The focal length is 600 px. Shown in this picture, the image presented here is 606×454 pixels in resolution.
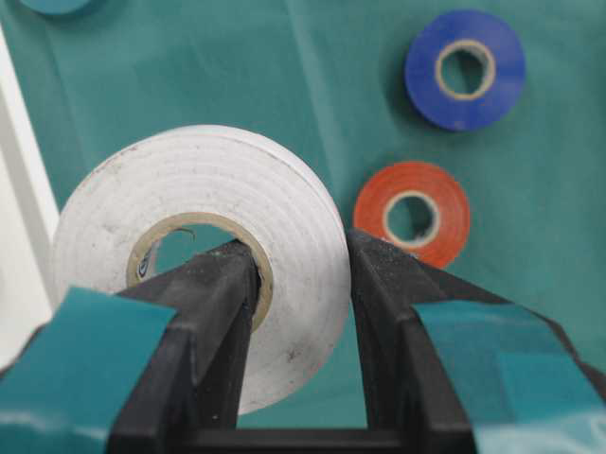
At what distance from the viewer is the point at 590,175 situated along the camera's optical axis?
1.322 ft

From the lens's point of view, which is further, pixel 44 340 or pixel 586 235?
pixel 586 235

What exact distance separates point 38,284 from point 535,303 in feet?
1.131

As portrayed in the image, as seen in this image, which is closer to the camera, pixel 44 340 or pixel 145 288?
pixel 44 340

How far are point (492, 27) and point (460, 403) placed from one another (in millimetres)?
358

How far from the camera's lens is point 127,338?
81mm

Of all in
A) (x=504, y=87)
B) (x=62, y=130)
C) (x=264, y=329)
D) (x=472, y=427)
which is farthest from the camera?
(x=62, y=130)

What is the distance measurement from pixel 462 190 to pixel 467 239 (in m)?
0.034

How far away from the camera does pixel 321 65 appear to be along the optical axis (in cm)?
40.5

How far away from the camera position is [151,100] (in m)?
0.411

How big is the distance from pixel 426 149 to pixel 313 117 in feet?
0.259

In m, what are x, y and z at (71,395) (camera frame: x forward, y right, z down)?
(0.069, -0.026, 0.020)

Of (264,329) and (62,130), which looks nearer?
(264,329)

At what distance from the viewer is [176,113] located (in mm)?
411

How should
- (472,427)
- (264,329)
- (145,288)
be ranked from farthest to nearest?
1. (264,329)
2. (145,288)
3. (472,427)

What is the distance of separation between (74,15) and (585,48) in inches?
13.40

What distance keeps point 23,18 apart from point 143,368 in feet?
1.329

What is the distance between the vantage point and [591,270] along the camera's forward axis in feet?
1.338

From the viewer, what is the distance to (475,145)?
0.405 m

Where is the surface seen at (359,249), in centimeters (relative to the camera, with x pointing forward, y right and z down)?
(14.4, 1.6, 0.6)

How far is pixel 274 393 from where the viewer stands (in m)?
0.160

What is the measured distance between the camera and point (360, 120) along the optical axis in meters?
0.406

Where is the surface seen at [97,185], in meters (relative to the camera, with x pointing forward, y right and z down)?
(0.138, -0.045, -0.008)
